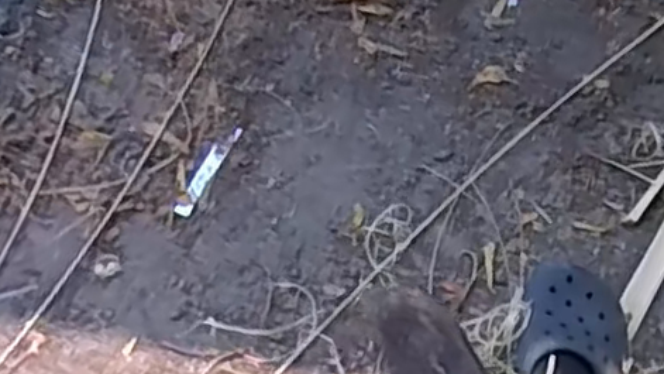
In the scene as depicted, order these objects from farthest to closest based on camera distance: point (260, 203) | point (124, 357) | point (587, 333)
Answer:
point (260, 203) > point (124, 357) > point (587, 333)

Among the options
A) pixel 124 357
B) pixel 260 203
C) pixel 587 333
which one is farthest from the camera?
pixel 260 203

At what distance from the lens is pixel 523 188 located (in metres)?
1.166

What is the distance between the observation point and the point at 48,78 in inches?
53.07

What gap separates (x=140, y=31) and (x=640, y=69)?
0.758 metres

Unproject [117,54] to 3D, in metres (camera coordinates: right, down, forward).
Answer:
(-0.310, -0.198, 1.369)

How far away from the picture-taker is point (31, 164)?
4.113 feet

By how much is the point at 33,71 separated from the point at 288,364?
2.026ft

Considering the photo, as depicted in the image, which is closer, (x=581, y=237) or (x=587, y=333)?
(x=587, y=333)

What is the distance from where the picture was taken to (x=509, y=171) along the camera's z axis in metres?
1.181

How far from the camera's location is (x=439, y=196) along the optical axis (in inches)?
45.81

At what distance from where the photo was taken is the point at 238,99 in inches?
50.96

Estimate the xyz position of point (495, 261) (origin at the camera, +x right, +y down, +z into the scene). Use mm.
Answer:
(205, 94, 1094)

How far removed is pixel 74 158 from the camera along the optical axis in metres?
1.257

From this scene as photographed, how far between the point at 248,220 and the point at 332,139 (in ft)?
0.556

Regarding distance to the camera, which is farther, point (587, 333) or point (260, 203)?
point (260, 203)

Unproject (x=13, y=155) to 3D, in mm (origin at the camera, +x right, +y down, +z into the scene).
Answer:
(-416, -44, 1266)

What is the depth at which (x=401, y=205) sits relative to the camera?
1154 mm

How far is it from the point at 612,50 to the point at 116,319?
0.789m

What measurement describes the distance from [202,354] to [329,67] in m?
0.478

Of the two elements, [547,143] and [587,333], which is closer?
[587,333]

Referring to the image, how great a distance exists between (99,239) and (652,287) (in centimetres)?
69.1

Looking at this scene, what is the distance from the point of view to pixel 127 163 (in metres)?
1.244
